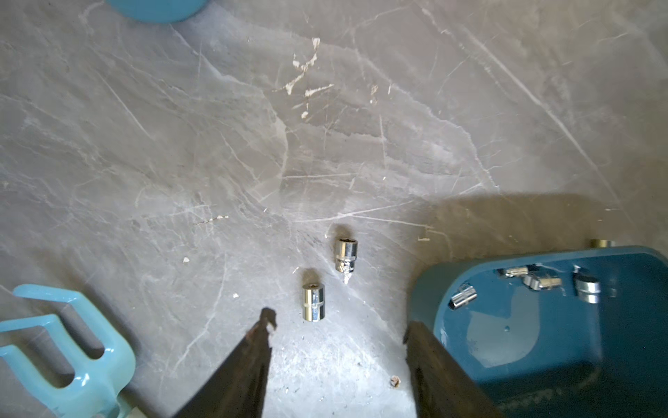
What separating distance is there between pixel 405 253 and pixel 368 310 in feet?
0.202

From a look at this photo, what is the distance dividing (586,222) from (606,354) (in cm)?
13.2

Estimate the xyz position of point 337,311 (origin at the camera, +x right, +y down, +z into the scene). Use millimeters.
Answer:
(3, 93, 214)

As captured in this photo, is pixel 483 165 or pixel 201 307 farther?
pixel 483 165

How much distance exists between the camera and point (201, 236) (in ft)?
0.648

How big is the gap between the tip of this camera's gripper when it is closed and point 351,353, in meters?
0.143

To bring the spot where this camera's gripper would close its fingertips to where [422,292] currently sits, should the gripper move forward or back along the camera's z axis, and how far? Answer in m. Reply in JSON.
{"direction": "forward", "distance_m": 0.104}

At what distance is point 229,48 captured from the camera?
21.0 centimetres

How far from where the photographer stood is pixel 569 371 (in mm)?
248

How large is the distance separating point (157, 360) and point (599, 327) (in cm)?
43.7

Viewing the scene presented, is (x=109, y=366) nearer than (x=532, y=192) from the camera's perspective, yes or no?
Yes

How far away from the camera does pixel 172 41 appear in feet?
0.662

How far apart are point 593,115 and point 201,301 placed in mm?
463

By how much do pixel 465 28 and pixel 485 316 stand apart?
28.7cm

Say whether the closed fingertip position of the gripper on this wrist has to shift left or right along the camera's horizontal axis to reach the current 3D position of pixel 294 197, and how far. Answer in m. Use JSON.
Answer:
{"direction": "left", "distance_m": 0.037}

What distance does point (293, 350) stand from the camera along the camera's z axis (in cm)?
20.5

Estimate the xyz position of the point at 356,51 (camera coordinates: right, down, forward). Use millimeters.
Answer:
(21, -140, 231)

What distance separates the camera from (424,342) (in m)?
0.080

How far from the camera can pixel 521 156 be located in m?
0.257

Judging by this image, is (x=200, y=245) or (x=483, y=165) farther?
(x=483, y=165)

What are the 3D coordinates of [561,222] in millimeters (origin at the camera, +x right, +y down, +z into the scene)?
(254, 21, 260)

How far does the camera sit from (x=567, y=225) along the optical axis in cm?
26.2

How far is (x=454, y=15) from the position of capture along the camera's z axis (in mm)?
253

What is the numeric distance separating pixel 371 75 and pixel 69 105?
0.257m

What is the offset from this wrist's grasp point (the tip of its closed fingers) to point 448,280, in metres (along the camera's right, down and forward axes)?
(0.084, 0.003, 0.076)
